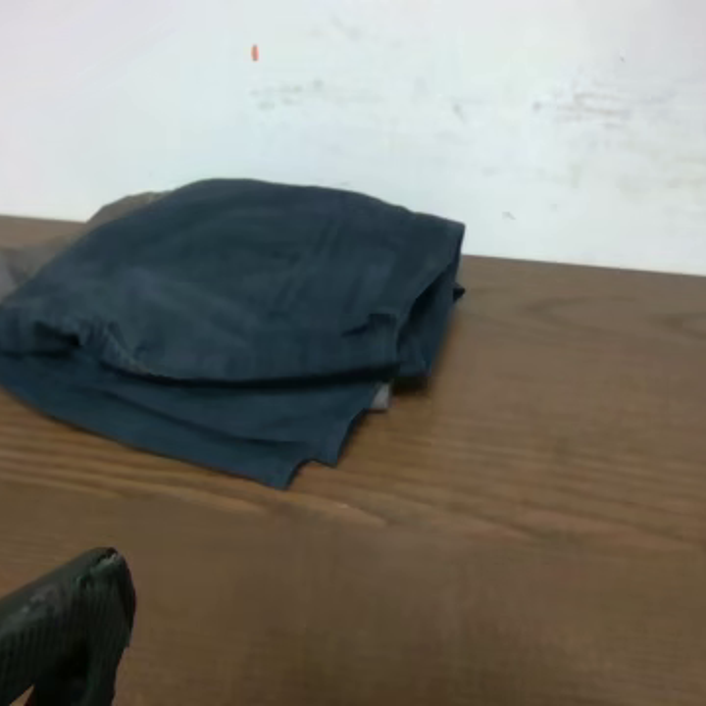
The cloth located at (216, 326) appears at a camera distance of 14.5 inches.
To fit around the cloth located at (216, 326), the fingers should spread 9.6 inches.
